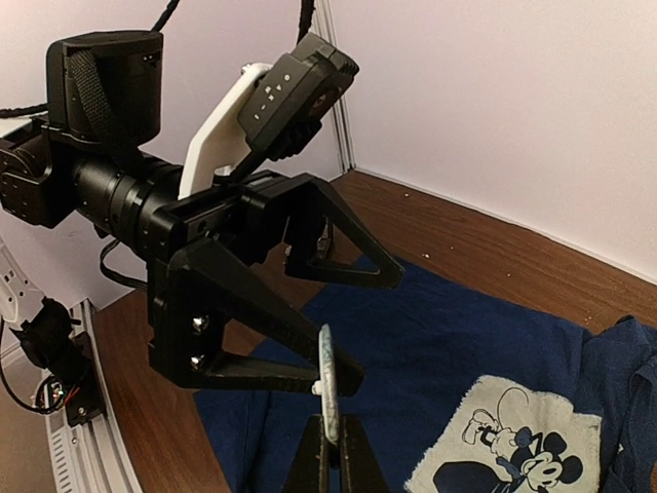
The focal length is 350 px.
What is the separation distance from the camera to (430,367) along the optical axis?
38.5 cm

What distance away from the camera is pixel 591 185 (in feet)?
1.502

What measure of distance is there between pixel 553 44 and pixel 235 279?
1.855ft

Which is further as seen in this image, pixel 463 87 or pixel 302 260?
pixel 463 87

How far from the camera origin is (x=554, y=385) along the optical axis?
31.1 cm

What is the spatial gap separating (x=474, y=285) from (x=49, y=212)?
1.658 feet

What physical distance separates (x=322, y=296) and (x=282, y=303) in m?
0.401

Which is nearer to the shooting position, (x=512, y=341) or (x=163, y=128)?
(x=512, y=341)

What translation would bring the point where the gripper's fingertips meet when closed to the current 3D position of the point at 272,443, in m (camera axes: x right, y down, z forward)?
(-0.067, 0.160, 0.238)

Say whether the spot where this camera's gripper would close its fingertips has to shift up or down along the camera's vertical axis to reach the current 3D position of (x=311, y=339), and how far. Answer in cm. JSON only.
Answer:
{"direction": "up", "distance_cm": 2.1}

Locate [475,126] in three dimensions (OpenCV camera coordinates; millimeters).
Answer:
(265, -218, 589)

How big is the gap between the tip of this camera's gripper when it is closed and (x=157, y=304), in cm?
7.7

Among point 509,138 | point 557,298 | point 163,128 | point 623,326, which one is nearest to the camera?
point 623,326

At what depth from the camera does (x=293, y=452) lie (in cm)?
32.0

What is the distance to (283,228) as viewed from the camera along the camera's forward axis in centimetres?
21.6

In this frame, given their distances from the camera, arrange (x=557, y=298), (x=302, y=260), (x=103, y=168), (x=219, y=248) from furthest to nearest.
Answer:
(x=557, y=298) > (x=302, y=260) > (x=103, y=168) > (x=219, y=248)

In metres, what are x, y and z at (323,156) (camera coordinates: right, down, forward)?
(-0.025, -0.225, 0.882)

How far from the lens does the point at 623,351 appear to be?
29.1 cm

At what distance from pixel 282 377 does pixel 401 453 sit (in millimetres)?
254

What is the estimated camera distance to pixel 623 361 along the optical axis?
0.938 ft

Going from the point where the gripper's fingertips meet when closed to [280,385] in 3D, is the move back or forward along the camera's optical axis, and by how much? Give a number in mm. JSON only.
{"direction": "forward", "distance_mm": 37}

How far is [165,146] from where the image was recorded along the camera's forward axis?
0.611 meters

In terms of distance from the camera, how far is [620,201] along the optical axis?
0.426 metres

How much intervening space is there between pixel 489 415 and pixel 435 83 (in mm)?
573

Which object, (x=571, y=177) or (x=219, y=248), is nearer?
(x=219, y=248)

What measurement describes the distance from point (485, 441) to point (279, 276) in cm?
39.8

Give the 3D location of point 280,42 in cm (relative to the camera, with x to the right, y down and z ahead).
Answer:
(-11.8, -44.8, 68.2)
